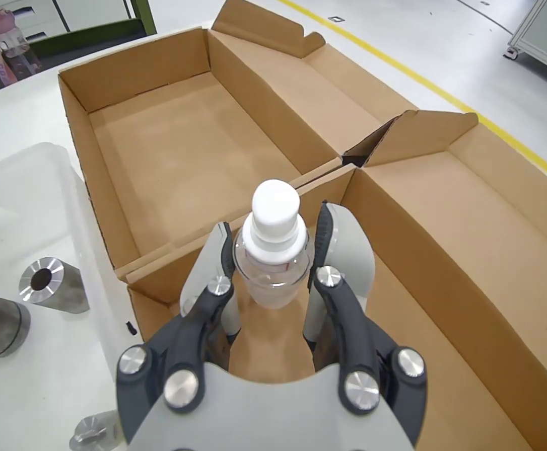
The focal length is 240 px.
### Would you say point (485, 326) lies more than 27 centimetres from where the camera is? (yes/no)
No.

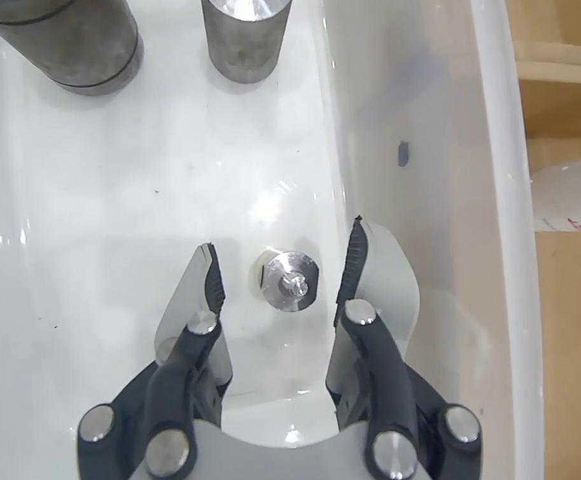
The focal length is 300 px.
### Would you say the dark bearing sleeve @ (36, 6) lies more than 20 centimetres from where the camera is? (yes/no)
No.

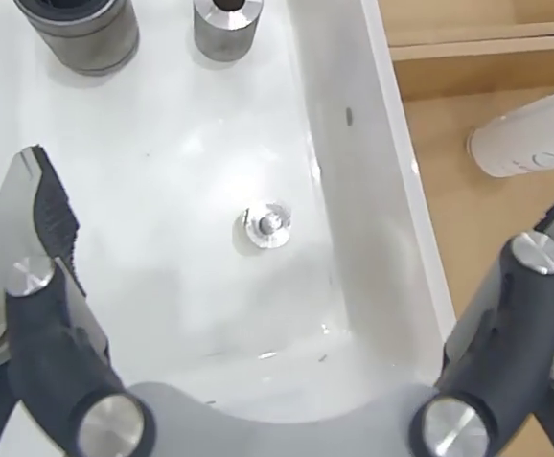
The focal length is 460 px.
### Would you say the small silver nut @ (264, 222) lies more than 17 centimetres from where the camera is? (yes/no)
Yes.

